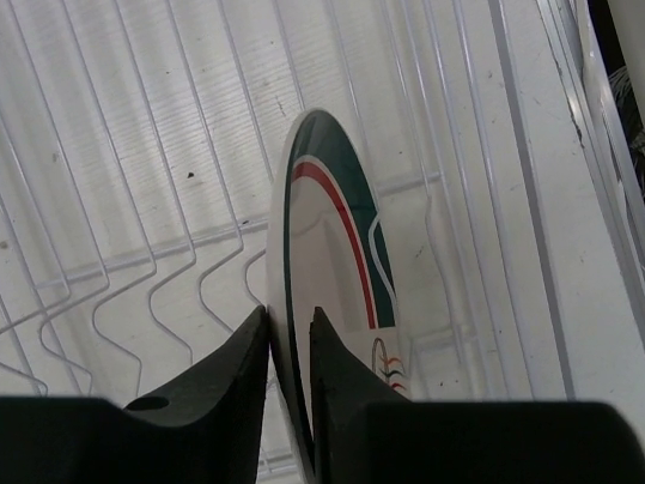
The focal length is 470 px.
Prompt: the depth at the surface at (268,169)?
A. 133.6 cm
B. 276.0 cm
C. 64.7 cm
D. 31.3 cm
Response: D

Prompt: Where along the depth axis is the surface at (377,84), counting from the camera?
A. 30.8 cm
B. 56.7 cm
C. 104.4 cm
D. 16.7 cm
Response: A

Prompt: How far does the camera sit from the surface at (243,440)?
A. 4.6 cm
B. 2.6 cm
C. 1.4 cm
D. 8.3 cm
Response: D

